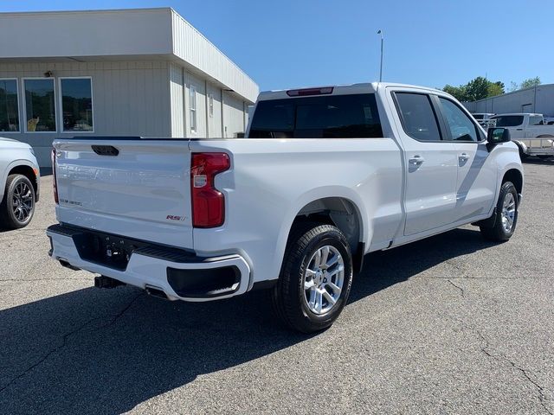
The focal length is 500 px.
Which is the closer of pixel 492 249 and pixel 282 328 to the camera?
pixel 282 328

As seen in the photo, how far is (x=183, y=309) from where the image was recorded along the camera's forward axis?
14.9 ft

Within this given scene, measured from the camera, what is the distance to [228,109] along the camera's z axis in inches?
1095

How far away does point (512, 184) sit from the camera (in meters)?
7.05

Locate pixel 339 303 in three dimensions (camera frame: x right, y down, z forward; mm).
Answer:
(519, 798, 4168)

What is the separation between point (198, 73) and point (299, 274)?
17.3 metres

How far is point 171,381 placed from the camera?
10.9 ft

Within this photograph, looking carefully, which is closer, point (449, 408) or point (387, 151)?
point (449, 408)

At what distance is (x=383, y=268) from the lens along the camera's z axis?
5.83 m

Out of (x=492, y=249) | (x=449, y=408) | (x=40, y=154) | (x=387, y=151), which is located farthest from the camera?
(x=40, y=154)

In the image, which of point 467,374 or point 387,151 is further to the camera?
point 387,151

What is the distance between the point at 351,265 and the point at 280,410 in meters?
1.61

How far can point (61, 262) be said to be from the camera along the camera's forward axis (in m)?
4.07

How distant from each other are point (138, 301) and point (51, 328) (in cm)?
84

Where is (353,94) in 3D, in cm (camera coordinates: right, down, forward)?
(77, -113, 505)

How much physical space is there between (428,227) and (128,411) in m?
3.55

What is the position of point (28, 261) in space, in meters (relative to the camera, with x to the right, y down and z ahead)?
(-3.00, 0.66, 6.11)

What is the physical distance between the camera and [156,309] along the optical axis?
457 cm

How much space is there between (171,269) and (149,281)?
0.25 m

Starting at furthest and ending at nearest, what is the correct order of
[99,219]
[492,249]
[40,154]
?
[40,154] > [492,249] > [99,219]

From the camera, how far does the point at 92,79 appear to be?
662 inches

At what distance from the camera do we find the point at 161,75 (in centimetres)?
1641

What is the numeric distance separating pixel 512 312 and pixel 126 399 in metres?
3.34
